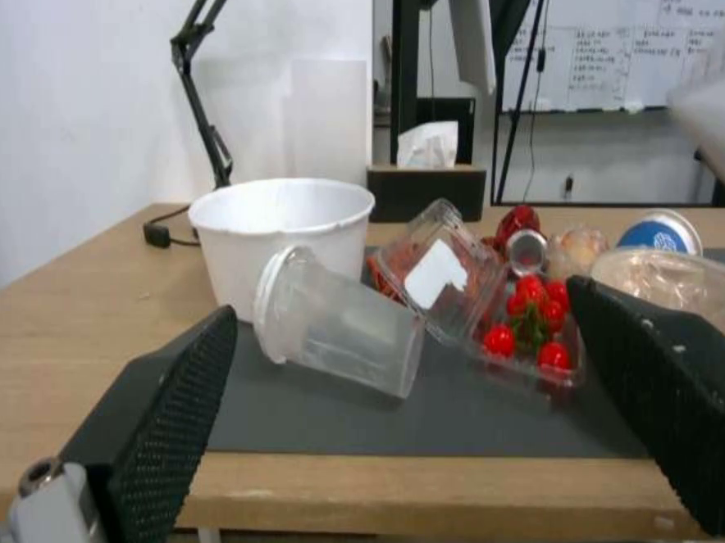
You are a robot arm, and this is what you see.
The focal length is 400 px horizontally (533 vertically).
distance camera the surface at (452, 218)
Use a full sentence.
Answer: Along the camera's viewing axis, the surface at (452, 218) is 50.1 cm out.
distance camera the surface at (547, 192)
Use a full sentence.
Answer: Along the camera's viewing axis, the surface at (547, 192) is 286.9 cm out.
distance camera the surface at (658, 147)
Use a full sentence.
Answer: Along the camera's viewing axis, the surface at (658, 147) is 277.3 cm out.
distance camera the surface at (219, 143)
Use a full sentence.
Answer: Along the camera's viewing axis, the surface at (219, 143) is 70.2 cm out.
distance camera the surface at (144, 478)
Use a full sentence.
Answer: Along the camera's viewing axis, the surface at (144, 478) is 7.2 cm out.
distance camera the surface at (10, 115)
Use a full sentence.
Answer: Along the camera's viewing axis, the surface at (10, 115) is 82.9 cm out.
